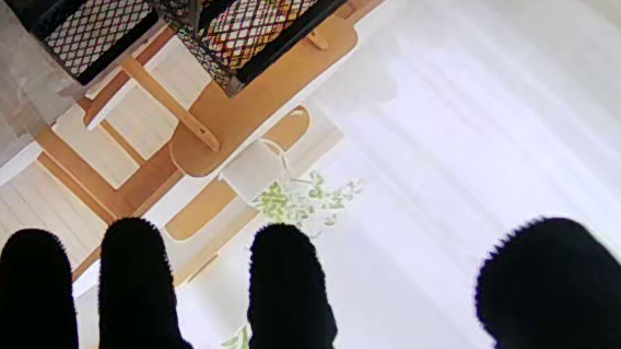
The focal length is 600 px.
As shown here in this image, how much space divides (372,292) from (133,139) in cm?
22.3

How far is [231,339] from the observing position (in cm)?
45.6

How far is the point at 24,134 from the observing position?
1.425 ft

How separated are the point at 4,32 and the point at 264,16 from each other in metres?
0.125

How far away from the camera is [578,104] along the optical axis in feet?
1.644

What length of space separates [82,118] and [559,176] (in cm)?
37.1

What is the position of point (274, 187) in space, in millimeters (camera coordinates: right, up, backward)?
(-29, -10, -469)

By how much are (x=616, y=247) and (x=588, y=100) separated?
0.110 meters

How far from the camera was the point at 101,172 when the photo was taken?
475 millimetres

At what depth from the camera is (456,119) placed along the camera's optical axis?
19.26 inches

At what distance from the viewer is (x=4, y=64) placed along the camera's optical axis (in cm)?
29.6

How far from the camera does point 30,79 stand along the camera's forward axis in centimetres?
34.6

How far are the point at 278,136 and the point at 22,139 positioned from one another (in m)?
0.204

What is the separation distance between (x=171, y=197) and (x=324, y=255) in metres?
0.128

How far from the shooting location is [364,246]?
1.521ft

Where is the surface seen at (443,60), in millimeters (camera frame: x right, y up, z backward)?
(98, 87, -499)

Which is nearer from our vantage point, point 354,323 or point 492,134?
point 354,323

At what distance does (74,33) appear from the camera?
0.277m

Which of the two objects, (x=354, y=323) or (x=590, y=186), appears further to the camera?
(x=590, y=186)

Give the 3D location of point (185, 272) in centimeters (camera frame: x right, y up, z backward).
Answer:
(-9.9, -7.8, -46.3)
